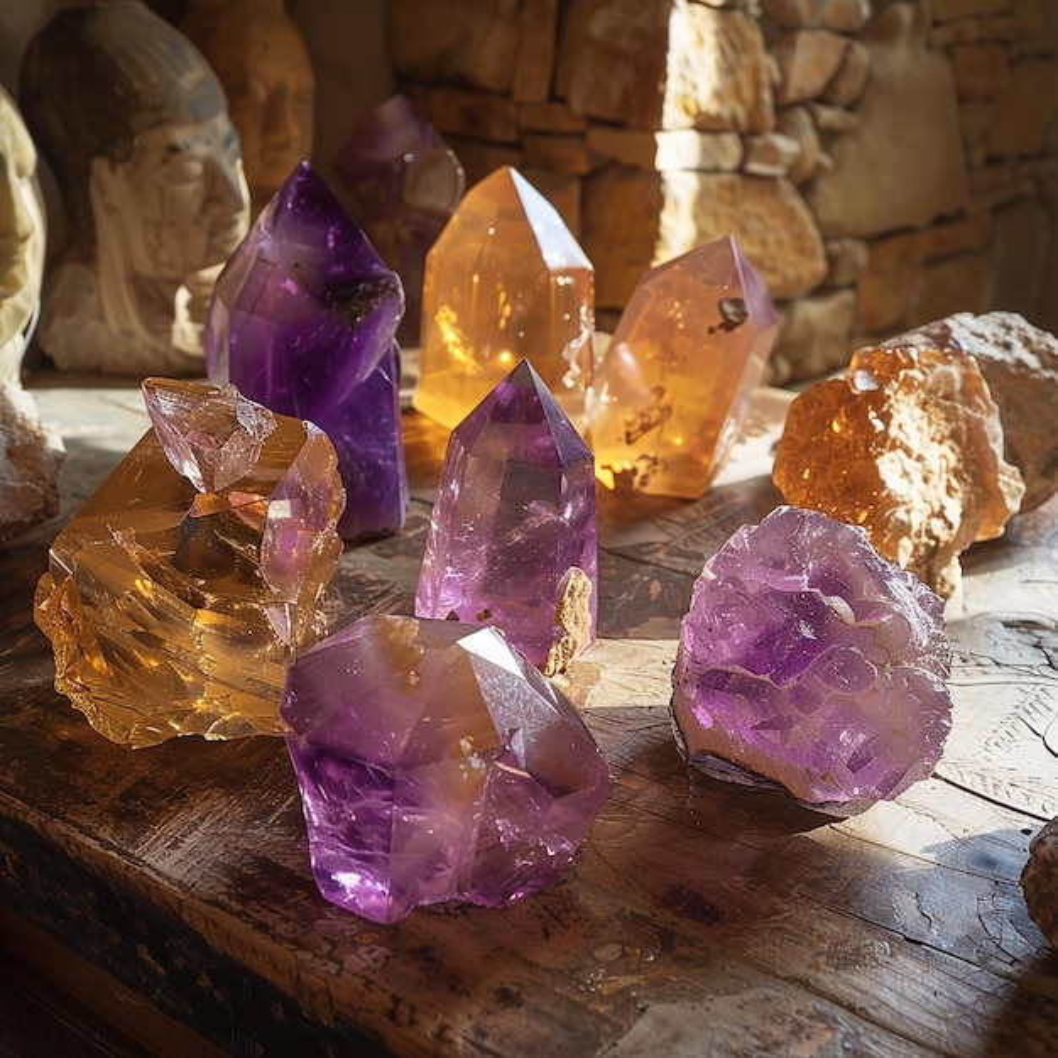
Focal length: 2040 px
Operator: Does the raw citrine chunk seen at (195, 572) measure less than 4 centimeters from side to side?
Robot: no
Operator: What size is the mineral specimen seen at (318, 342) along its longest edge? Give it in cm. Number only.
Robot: 13.1
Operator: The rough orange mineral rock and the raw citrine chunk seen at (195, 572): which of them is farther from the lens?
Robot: rough orange mineral rock
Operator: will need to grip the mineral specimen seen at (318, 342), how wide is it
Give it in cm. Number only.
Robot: 7.6
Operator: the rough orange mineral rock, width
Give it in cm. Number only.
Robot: 9.2
